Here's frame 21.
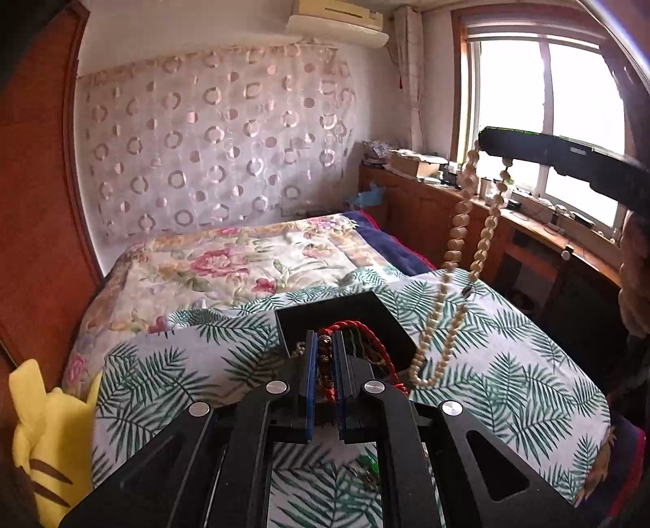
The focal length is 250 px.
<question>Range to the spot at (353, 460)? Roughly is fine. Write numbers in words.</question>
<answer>nineteen centimetres</answer>
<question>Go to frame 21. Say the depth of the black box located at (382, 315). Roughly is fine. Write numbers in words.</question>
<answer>thirty centimetres</answer>
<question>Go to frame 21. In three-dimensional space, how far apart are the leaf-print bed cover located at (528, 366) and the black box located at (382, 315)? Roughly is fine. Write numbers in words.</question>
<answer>twenty-five centimetres</answer>
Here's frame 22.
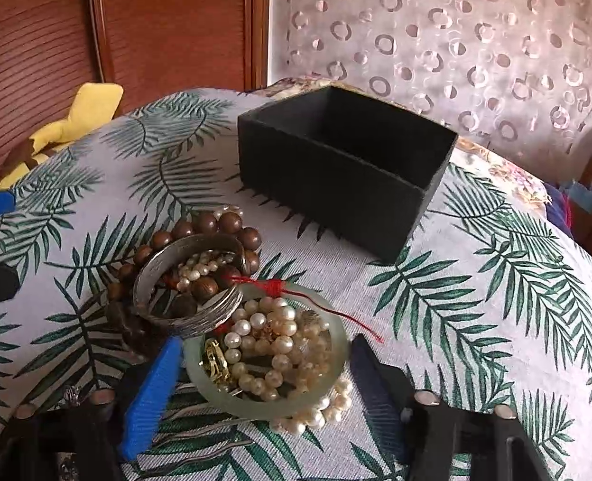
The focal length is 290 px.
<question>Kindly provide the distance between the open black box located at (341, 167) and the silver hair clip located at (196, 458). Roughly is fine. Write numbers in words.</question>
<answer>sixteen centimetres</answer>
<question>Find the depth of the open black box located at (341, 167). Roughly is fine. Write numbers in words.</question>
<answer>fifteen centimetres</answer>
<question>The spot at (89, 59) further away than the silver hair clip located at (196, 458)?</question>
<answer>yes</answer>
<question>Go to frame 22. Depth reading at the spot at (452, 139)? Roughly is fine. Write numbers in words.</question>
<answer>twenty centimetres</answer>
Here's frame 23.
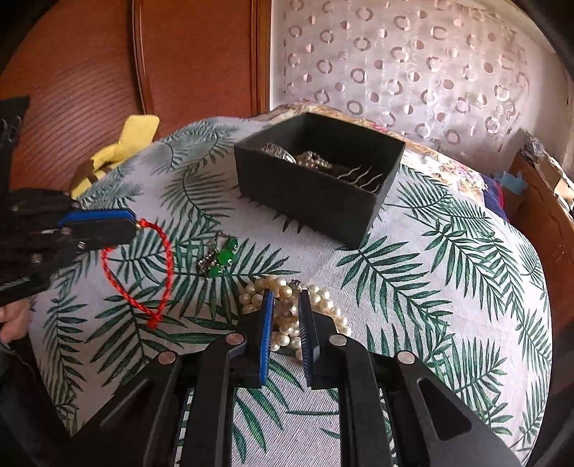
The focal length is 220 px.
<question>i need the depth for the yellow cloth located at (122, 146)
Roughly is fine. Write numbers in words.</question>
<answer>forty-four centimetres</answer>
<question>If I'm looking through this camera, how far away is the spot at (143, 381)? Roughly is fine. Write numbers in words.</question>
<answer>five centimetres</answer>
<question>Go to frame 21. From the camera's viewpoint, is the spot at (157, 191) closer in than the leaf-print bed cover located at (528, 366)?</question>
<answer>no</answer>
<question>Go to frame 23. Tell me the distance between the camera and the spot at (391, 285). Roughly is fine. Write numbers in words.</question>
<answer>fifteen centimetres</answer>
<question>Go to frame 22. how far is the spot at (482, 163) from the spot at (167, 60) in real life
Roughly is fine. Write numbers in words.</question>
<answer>one hundred twenty-four centimetres</answer>
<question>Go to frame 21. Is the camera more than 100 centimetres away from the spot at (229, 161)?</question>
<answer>yes</answer>
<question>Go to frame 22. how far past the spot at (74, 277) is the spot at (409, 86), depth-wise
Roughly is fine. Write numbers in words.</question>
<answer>one hundred fifty-four centimetres</answer>
